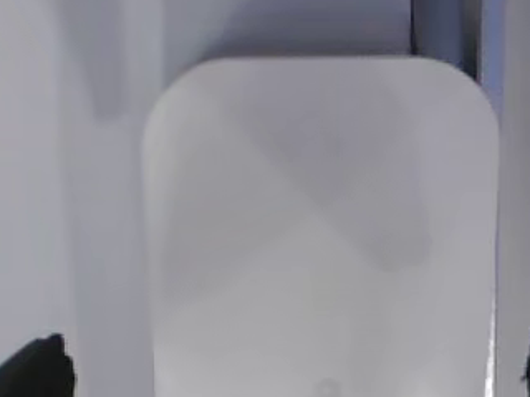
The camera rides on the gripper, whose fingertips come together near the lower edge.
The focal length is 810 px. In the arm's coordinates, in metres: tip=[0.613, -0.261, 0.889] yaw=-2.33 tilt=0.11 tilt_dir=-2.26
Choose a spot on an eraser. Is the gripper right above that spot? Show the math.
Eraser: at (320, 344)
Spot straight below the gripper: (280, 298)
Error right in the image ≈ 0.007 m
Error up in the image ≈ -0.010 m
Image right, in the arm's axes = (cos(yaw), sin(yaw)) = (cos(-2.33), sin(-2.33)) = (-0.688, -0.725)
Image up, in the arm's axes = (-sin(yaw), cos(yaw)) = (0.725, -0.688)
Move = error right × image right + error up × image up = 0.007 × (-0.688, -0.725) + (-0.010) × (0.725, -0.688) = (-0.012, 0.002) m
New position = tip + move = (0.613, -0.261) + (-0.012, 0.002) = (0.601, -0.259) m
Length of the move = √((-0.012)² + 0.002²) = 0.012 m
Lined up (within 0.02 m)? 0.012 < 0.02, so yes
